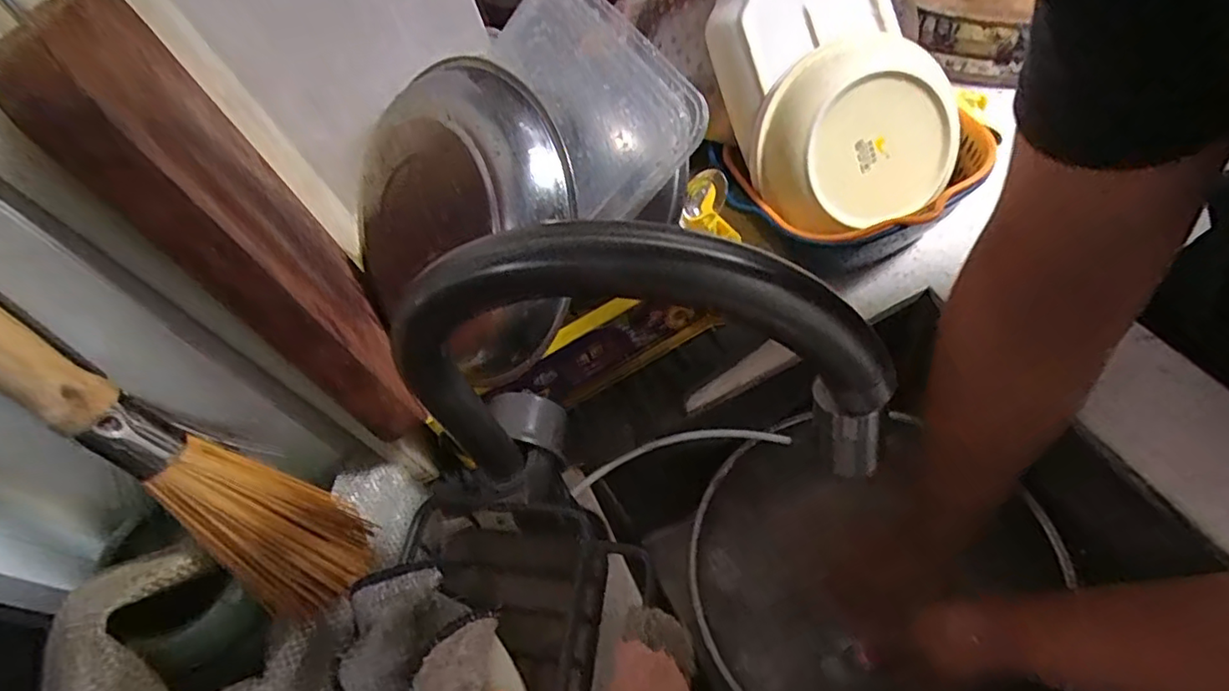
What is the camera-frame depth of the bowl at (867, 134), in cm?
50.7
